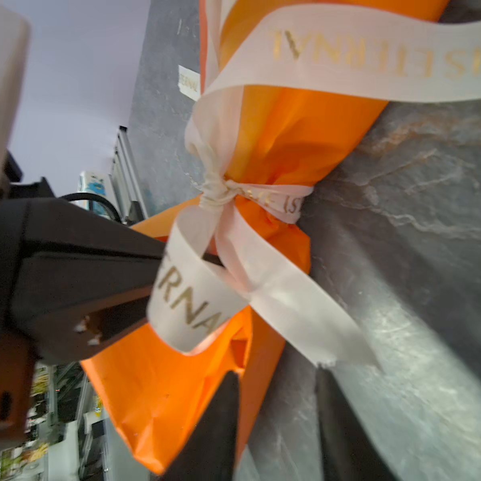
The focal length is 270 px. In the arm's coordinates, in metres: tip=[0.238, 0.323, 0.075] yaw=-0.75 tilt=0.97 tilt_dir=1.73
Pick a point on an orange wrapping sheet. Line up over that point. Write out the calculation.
Orange wrapping sheet: pixel (301, 127)
Going straight down, the gripper lands at: (367, 344)
Offset right in the image: about -0.003 m
Offset up in the image: about 0.093 m
Image right, in the arm's axes = (cos(yaw), sin(yaw)) = (cos(-0.75), sin(-0.75)) = (0.732, -0.682)
Image up, in the arm's axes = (-sin(yaw), cos(yaw)) = (0.682, 0.732)
Move = offset right * image right + offset up * image up = -0.003 * (0.732, -0.682) + 0.093 * (0.682, 0.732) = (0.061, 0.070) m
Target = tip + move = (0.238, 0.323) + (0.061, 0.070) = (0.299, 0.393) m
Length of the move = sqrt(0.061^2 + 0.070^2) = 0.093 m
Lined up before the move (within 0.02 m)? 0.093 >= 0.02, so no
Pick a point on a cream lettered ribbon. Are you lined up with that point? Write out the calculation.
Cream lettered ribbon: pixel (341, 49)
Going straight down, the gripper lands at: (367, 344)
Offset right in the image: about 0.022 m (measured parallel to the ground, though from here the point appears left of the landing spot)
Offset up in the image: about 0.108 m
Image right, in the arm's axes = (cos(yaw), sin(yaw)) = (cos(-0.75), sin(-0.75)) = (0.732, -0.682)
Image up, in the arm's axes = (-sin(yaw), cos(yaw)) = (0.682, 0.732)
Move = offset right * image right + offset up * image up = 0.022 * (0.732, -0.682) + 0.108 * (0.682, 0.732) = (0.090, 0.064) m
Target = tip + move = (0.238, 0.323) + (0.090, 0.064) = (0.328, 0.387) m
Length of the move = sqrt(0.090^2 + 0.064^2) = 0.110 m
Lined up (within 0.02 m)? 0.110 >= 0.02, so no
